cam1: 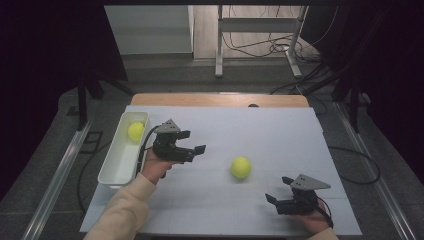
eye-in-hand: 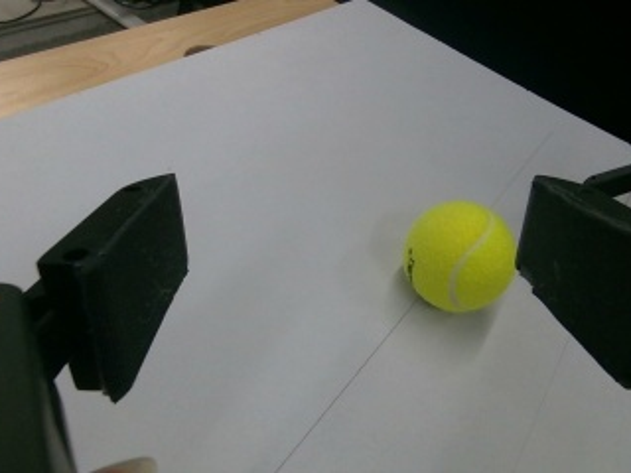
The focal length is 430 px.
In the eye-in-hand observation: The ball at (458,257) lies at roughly 23.1 cm from the camera.
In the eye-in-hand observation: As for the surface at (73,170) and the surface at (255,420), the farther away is the surface at (73,170).
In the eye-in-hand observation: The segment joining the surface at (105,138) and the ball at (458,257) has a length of 26.0 cm.
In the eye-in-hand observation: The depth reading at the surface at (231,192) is 30.4 cm.
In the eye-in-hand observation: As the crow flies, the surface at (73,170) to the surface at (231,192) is 10.5 cm.
